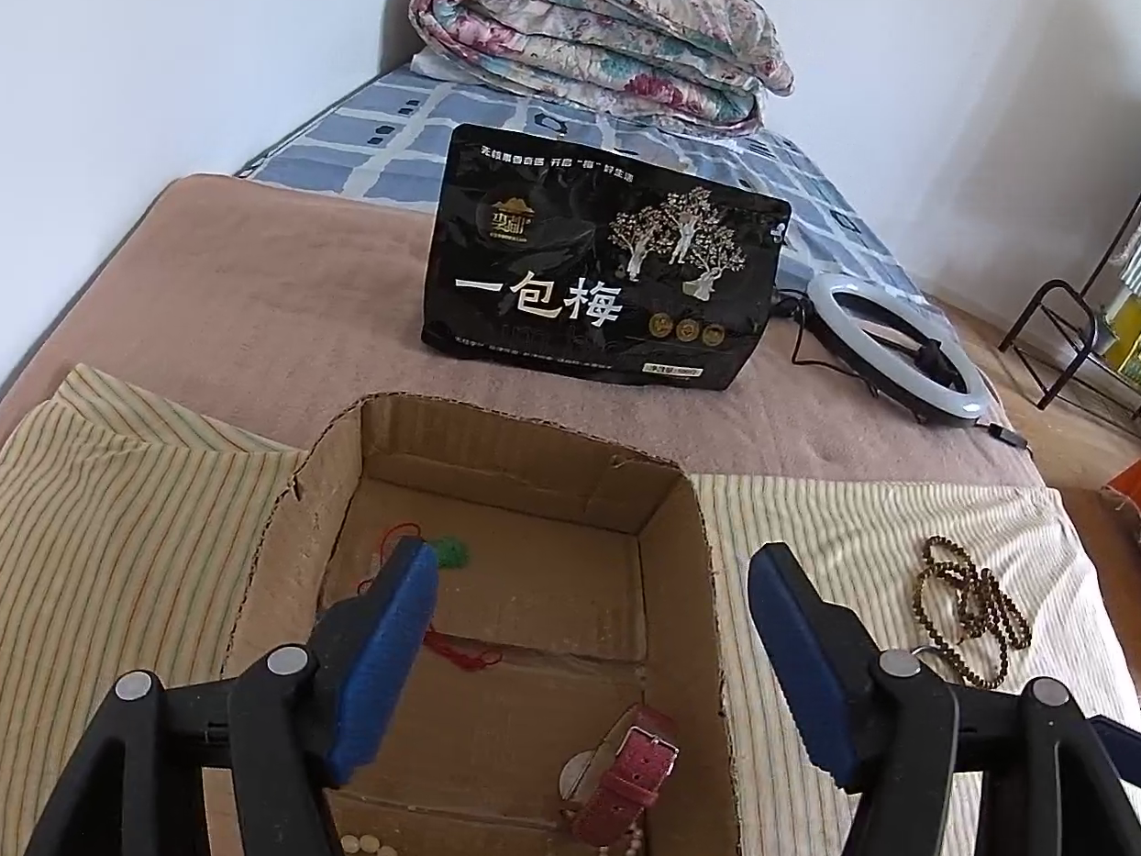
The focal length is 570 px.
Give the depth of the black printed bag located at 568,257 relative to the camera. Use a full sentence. The distance between the lens and the black printed bag located at 568,257 is 35.5 centimeters.
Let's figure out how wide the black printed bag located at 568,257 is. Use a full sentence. Measured across, the black printed bag located at 568,257 comes to 15.1 centimeters.
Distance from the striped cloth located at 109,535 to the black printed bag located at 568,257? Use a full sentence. The straight-line distance between the black printed bag located at 568,257 and the striped cloth located at 109,535 is 31.5 centimeters.
